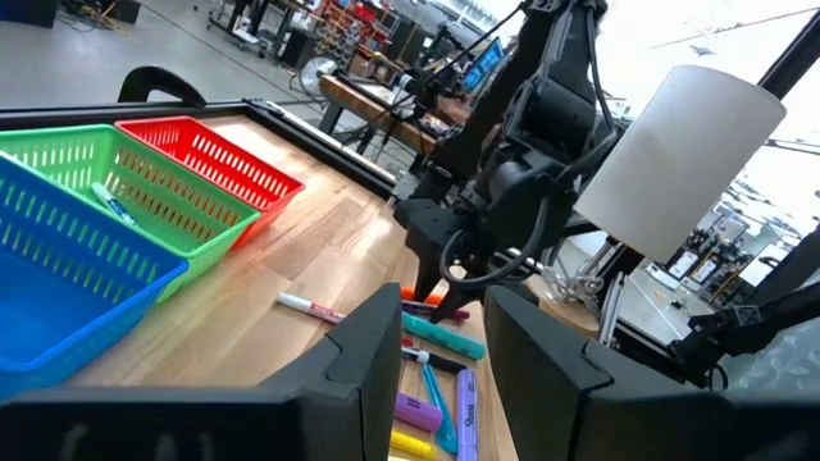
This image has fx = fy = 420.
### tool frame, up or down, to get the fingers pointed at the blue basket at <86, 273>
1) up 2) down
2

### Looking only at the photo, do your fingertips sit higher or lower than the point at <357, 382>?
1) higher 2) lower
1

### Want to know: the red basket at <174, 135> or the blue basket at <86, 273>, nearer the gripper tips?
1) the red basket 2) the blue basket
2

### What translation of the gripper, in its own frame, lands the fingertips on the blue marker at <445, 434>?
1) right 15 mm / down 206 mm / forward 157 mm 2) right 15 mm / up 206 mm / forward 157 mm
1

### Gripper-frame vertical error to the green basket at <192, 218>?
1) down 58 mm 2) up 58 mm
1

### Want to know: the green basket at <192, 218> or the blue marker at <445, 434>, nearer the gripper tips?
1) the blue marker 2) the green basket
1

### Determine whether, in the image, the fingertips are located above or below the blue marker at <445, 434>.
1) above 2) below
1

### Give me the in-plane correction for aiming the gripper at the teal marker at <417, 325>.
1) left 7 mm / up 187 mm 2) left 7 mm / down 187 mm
2

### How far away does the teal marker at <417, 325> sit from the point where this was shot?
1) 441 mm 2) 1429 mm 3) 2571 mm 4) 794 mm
1

